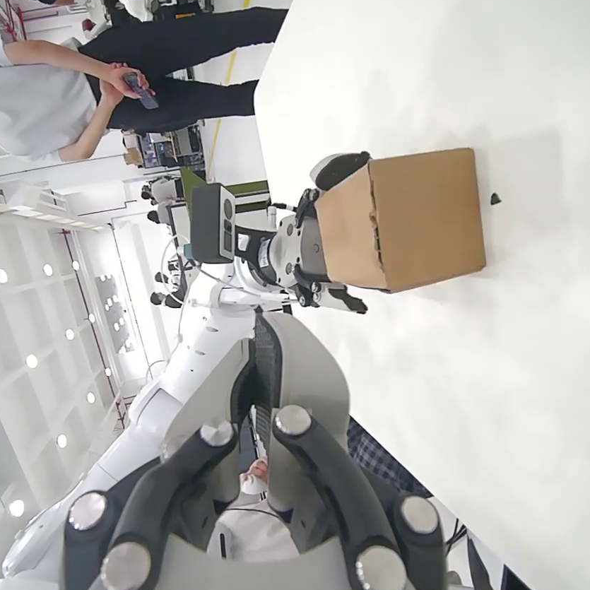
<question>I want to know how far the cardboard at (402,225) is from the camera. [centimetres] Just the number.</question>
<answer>21.8</answer>
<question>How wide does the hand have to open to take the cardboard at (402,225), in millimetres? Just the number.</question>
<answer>118</answer>
